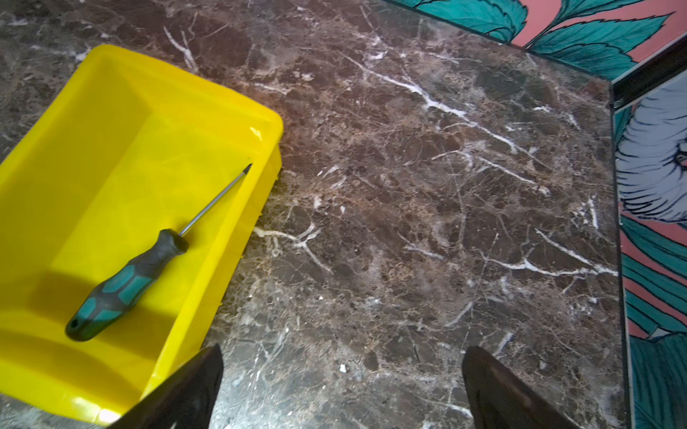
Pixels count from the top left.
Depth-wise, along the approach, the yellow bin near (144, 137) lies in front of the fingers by 20.4 cm.
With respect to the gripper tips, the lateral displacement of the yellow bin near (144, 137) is 21.4 cm to the left.
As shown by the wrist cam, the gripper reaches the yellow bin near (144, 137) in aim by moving up.
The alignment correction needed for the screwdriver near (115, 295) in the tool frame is 18.9 cm to the left and 5.6 cm down.
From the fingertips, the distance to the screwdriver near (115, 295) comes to 21.6 cm.
